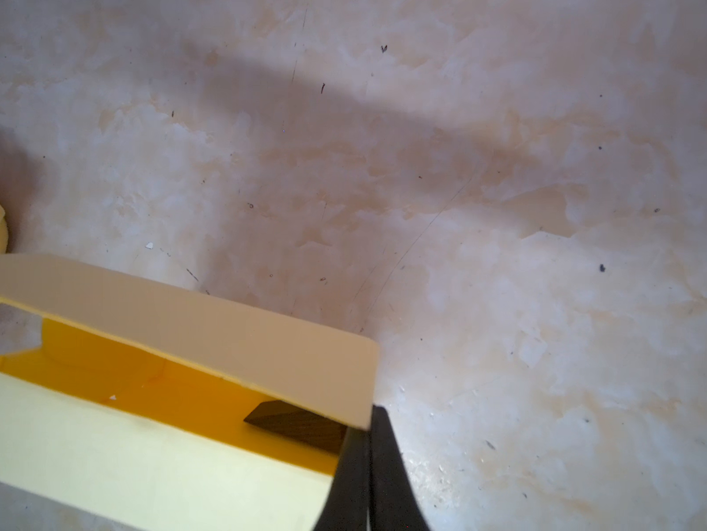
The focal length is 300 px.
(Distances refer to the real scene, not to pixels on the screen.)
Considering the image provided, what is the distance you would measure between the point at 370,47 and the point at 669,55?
0.172m

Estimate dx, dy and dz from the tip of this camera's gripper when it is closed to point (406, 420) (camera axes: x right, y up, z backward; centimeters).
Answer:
(3.4, -5.0, -10.8)

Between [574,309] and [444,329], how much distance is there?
0.250 feet

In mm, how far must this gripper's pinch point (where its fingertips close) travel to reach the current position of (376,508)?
35

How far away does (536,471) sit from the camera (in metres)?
0.183

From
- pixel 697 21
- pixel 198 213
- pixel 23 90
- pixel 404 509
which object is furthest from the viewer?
pixel 23 90

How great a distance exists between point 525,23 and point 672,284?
0.543 feet

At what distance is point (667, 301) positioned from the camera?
0.525 ft

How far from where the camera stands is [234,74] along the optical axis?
22.7 cm

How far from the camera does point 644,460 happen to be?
0.547 feet

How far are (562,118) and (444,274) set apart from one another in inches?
4.35

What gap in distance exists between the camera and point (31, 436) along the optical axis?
5.02 inches

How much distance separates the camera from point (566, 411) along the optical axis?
0.176 m

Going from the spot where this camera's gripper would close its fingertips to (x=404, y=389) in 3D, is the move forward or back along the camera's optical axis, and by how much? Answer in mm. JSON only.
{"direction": "forward", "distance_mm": 107}

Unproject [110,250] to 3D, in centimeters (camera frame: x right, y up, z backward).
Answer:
(-21.0, 1.2, -26.7)

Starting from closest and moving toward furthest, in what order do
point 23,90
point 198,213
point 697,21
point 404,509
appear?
point 404,509 < point 697,21 < point 198,213 < point 23,90

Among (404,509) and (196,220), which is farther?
(196,220)

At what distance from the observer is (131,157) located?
0.257 meters

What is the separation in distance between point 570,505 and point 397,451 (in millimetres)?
185

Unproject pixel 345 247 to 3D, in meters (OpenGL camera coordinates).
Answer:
(-0.005, 0.012, -0.209)

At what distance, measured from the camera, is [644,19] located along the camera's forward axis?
15.7 cm

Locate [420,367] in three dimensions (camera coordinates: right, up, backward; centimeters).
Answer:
(4.6, -6.4, -19.9)

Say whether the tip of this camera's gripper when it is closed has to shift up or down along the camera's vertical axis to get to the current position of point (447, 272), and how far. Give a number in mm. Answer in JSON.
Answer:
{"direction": "up", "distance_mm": 44}

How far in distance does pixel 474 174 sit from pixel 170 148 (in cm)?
23.6

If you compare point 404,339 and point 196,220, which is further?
point 196,220

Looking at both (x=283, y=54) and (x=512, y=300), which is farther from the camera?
(x=283, y=54)

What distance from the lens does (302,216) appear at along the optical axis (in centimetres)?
21.7
